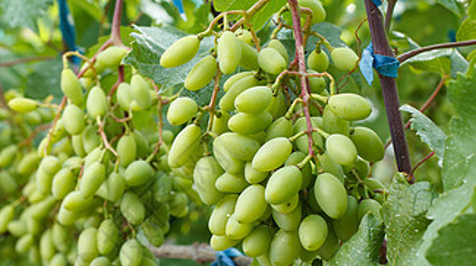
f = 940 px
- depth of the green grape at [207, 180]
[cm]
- about 44.8 centimetres
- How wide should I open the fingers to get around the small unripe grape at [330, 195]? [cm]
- about 1.3 centimetres
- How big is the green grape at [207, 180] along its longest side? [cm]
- about 2.3 centimetres
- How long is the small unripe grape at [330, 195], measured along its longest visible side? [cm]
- about 2.0 centimetres
